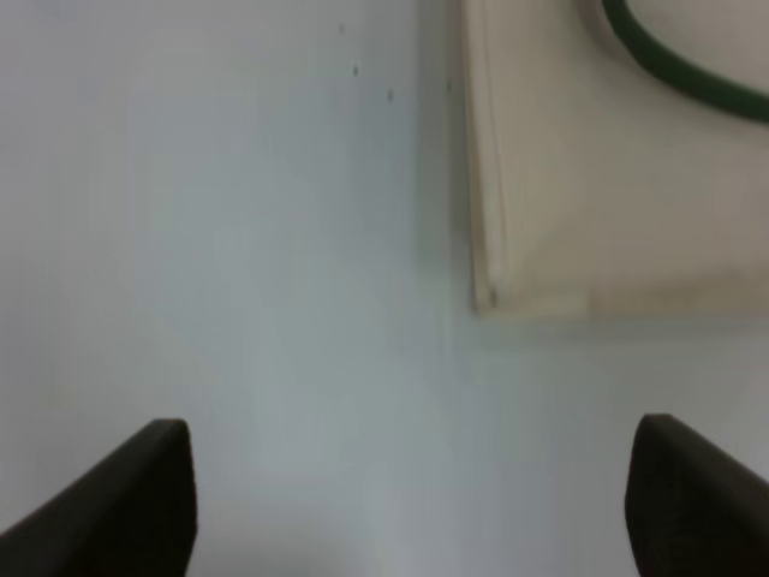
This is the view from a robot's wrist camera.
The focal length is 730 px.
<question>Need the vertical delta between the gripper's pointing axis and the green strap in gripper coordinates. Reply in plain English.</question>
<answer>Nudge it 0.029 metres up.</answer>
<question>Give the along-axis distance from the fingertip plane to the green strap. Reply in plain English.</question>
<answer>Roughly 0.288 metres.</answer>
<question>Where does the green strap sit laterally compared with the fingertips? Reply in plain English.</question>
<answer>About 0.149 metres to the right.</answer>
